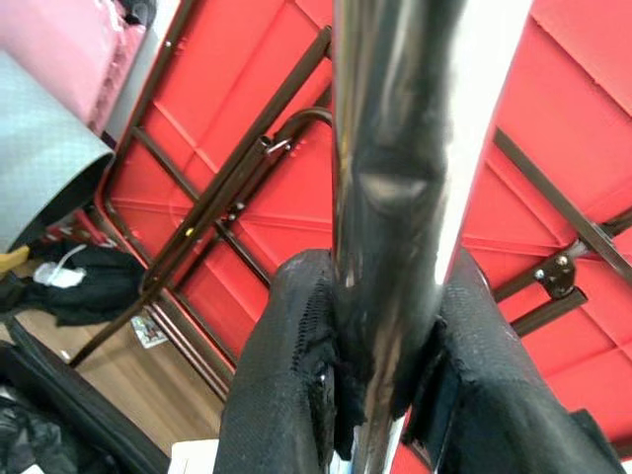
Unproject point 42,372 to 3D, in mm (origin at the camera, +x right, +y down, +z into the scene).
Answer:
(-352, 180, 516)

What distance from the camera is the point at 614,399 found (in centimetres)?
50.3

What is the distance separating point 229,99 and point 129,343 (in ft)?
2.016

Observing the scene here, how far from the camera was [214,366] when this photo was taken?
811mm

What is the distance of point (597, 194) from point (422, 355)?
470mm

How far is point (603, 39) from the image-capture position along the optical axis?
397 millimetres

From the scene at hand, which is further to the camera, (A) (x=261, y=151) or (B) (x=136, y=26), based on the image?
(B) (x=136, y=26)

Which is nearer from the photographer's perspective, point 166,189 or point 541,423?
point 541,423

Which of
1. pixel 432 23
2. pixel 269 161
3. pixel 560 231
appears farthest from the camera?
pixel 269 161

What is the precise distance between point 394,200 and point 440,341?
29 mm

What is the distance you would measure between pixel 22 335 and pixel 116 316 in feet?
1.278

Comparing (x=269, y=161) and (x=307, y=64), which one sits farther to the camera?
(x=269, y=161)

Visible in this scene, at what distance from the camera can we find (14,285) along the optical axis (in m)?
0.814

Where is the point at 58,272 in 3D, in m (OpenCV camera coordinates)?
(-0.556, 0.084, 0.863)

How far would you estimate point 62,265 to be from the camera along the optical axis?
871 mm

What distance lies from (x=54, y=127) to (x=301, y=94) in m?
0.453

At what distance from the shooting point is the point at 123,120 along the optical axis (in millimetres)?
829

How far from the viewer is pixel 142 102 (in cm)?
68.5

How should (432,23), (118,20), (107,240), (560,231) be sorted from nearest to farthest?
(432,23) < (560,231) < (118,20) < (107,240)

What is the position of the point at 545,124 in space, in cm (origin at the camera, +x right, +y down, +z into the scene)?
(25.4, -12.0, 44.2)

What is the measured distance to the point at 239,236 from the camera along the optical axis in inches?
27.24

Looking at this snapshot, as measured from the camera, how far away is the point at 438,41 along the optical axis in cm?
6.2

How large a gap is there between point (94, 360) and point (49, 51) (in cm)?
62.6
